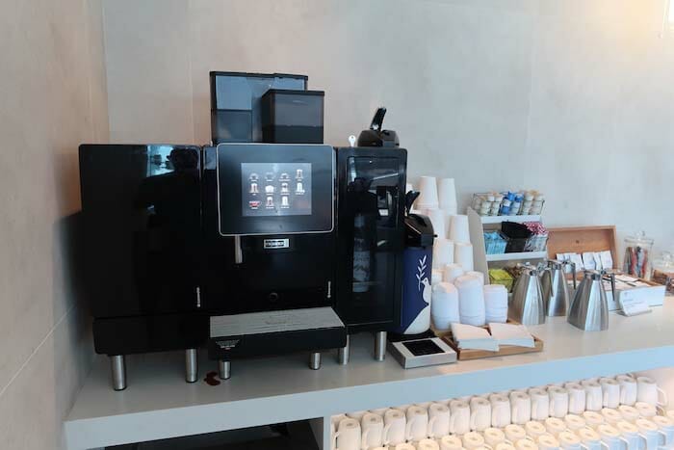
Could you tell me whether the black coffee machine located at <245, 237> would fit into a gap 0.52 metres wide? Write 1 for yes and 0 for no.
0
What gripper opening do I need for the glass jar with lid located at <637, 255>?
approximately 0.11 metres
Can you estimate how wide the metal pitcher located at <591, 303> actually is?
approximately 0.11 metres
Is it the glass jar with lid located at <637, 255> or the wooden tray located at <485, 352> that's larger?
the wooden tray
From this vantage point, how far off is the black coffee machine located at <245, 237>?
approximately 1.47 metres
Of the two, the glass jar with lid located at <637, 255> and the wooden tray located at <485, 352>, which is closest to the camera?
the wooden tray
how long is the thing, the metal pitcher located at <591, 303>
approximately 0.20 metres
